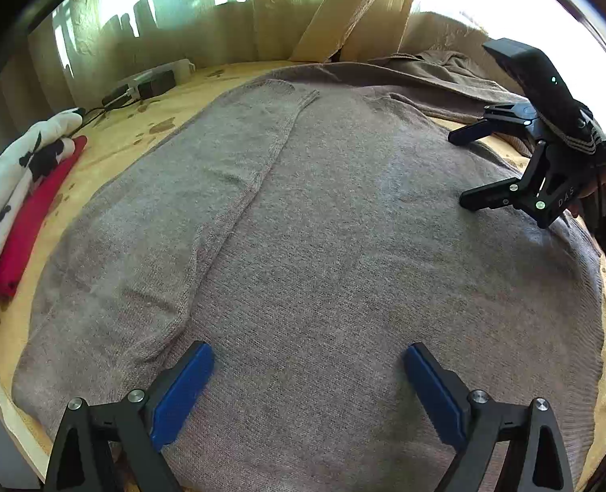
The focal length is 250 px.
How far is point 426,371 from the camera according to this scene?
80mm

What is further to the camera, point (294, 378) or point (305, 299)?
point (305, 299)

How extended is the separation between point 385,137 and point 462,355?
0.612 feet

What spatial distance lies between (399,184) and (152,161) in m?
0.217

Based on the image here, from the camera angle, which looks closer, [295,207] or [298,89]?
[295,207]

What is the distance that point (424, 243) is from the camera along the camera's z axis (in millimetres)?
138

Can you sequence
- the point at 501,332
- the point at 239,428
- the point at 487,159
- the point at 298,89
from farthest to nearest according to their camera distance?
the point at 298,89, the point at 487,159, the point at 501,332, the point at 239,428

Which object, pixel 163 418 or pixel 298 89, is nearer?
pixel 163 418

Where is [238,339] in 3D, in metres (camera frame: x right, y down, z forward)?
(-0.030, 0.043, 0.107)

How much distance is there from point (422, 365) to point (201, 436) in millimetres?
102

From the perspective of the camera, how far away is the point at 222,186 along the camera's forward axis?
0.495 feet

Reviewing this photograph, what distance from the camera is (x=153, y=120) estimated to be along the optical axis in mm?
268

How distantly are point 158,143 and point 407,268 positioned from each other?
263 mm

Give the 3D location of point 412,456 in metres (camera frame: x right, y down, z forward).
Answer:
(0.050, 0.094, 0.073)

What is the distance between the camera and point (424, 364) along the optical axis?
8.3cm

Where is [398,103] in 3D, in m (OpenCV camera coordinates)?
(0.107, -0.168, 0.237)

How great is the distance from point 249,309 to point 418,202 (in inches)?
5.10

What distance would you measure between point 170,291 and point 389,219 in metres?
0.133

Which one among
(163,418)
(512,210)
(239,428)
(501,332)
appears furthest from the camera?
(512,210)

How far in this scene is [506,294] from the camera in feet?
0.386

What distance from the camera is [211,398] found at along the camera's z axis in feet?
0.298

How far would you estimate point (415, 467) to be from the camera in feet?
0.228

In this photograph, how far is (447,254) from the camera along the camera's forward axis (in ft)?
0.440
